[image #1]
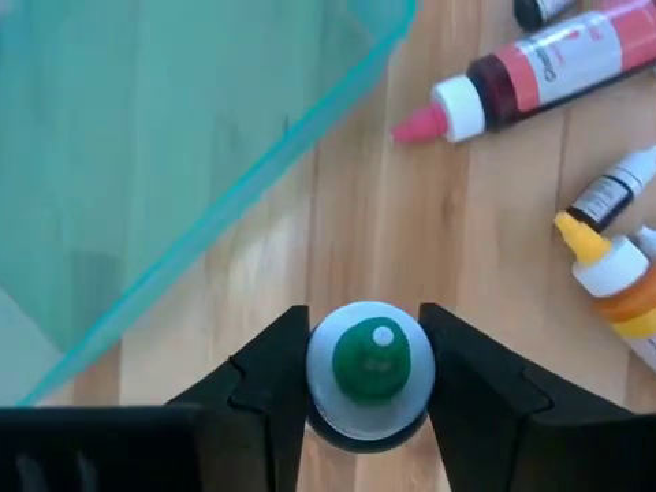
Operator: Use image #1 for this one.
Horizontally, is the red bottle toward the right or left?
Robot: right
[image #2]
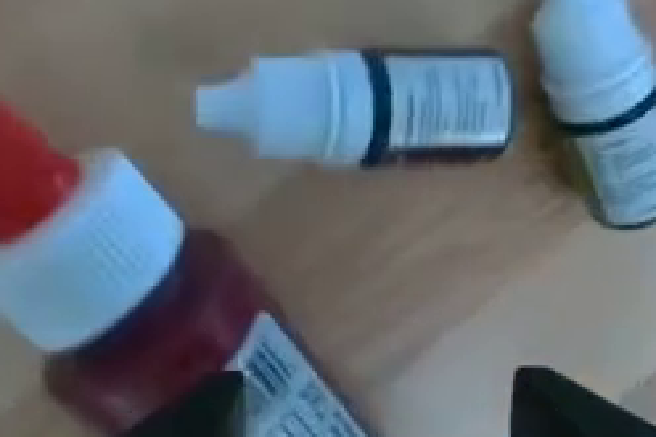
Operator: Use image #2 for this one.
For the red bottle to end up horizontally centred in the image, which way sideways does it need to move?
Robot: right
